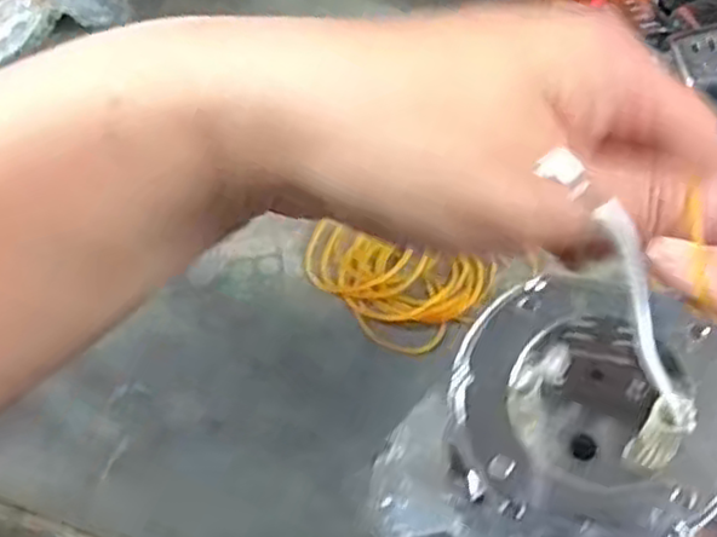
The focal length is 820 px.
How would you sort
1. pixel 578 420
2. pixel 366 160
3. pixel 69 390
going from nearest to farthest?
1. pixel 366 160
2. pixel 578 420
3. pixel 69 390

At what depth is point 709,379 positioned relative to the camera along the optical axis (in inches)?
6.19

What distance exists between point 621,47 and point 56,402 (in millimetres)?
289

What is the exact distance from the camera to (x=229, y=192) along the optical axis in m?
0.184

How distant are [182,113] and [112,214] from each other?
1.24 inches

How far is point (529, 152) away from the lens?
0.169m

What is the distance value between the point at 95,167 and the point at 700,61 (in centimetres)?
25.9

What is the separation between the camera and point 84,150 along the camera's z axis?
17.6 centimetres

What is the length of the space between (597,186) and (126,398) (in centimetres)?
26.3

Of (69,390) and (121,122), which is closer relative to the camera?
(121,122)

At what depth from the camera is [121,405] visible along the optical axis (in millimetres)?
373

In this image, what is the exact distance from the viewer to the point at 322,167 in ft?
0.560

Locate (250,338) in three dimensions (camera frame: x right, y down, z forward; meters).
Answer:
(-0.048, 0.032, 0.385)

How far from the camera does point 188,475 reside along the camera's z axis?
35.4 cm

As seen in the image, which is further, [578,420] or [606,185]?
[578,420]

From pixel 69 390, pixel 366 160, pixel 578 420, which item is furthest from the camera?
pixel 69 390

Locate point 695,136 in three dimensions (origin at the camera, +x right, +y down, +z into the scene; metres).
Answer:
(0.078, -0.031, 0.183)

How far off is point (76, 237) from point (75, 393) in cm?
20.2

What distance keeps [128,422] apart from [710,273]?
0.277 metres

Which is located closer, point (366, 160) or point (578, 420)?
point (366, 160)

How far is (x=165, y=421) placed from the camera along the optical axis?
369 mm

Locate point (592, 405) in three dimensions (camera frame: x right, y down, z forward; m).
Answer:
(0.058, 0.034, 0.198)

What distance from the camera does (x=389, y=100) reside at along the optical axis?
17.0cm
